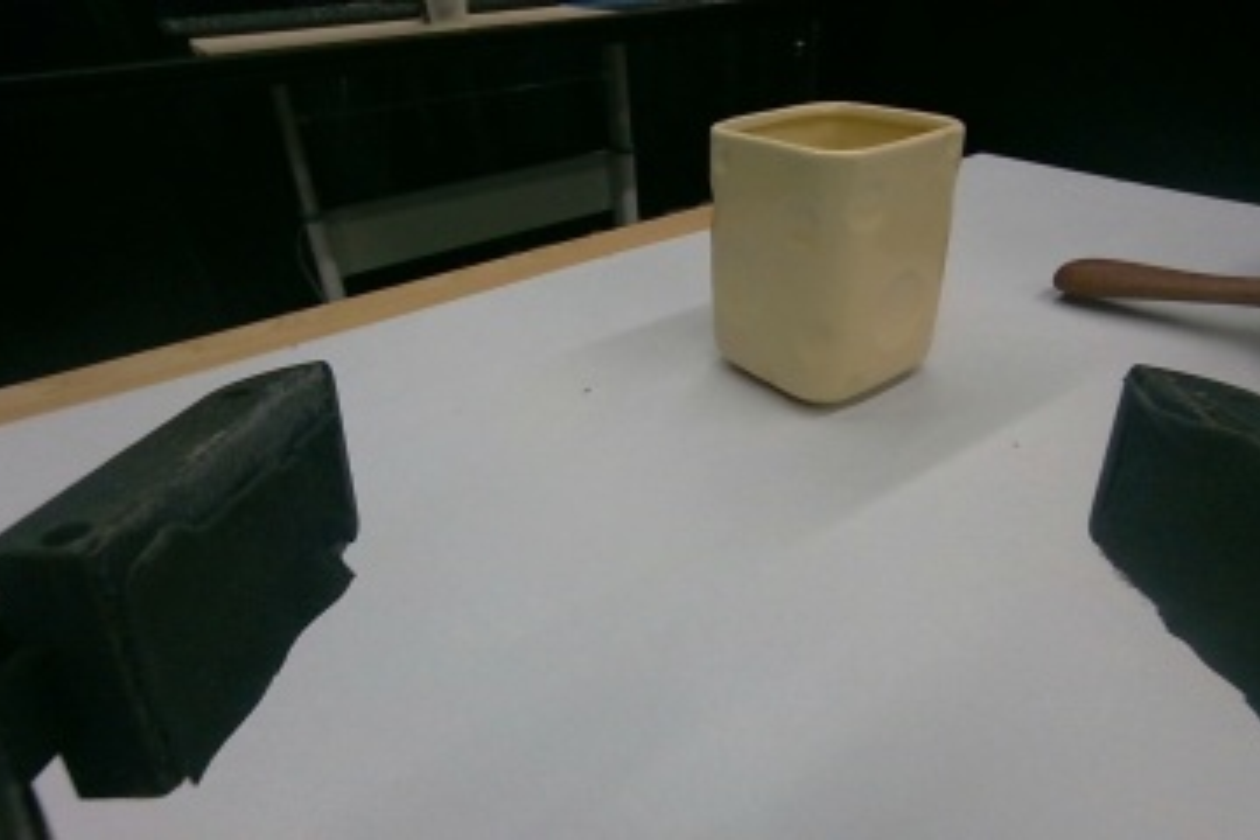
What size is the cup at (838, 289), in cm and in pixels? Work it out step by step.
Physical size ≈ 13.7 cm
Endpoints: (838, 103), (838, 400)
Size in the image = 400 - 103 = 297 px
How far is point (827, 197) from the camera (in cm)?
27.8
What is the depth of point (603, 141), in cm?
189.4
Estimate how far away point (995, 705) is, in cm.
20.2
